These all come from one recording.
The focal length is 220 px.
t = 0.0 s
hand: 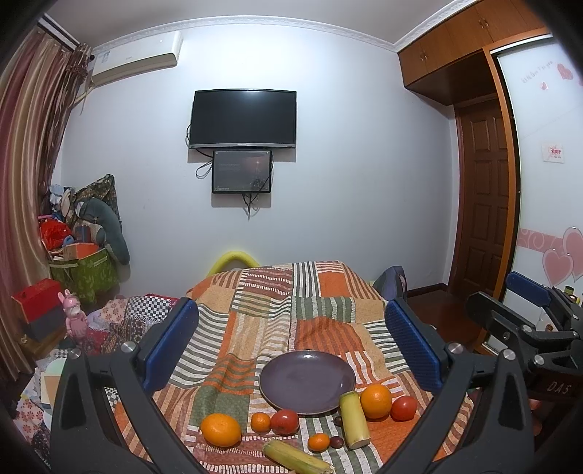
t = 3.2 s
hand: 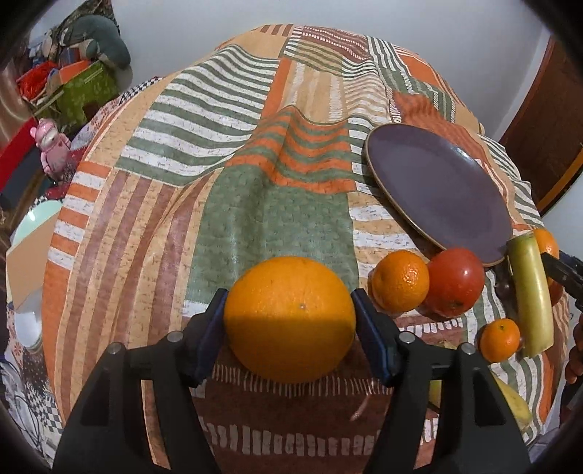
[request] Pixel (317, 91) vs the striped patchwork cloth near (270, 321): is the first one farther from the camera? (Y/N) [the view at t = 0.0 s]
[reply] Y
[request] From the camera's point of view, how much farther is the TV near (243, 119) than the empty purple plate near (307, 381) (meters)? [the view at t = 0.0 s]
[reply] Around 0.95 m deeper.
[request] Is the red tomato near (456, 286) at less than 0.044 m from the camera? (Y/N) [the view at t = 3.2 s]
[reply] N
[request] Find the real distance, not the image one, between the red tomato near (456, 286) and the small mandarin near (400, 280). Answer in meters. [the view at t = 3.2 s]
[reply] I'd say 0.04 m.
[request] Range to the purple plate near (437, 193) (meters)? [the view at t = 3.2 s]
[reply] 0.19 m, roughly.
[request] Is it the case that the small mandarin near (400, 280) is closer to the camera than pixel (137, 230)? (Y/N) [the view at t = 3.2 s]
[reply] Y
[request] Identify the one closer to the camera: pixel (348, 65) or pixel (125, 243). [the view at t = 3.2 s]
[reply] Pixel (125, 243).
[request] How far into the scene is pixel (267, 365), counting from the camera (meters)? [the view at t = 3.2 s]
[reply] It's roughly 0.09 m from the lens.
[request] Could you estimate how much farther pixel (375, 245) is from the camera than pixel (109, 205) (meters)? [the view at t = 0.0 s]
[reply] Pixel (375, 245) is 0.54 m farther back.
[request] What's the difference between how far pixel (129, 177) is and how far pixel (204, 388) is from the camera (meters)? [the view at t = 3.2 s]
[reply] My estimate is 0.06 m.
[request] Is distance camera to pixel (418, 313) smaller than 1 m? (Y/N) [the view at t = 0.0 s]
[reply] N
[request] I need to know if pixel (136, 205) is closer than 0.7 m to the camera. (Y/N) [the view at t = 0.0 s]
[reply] N
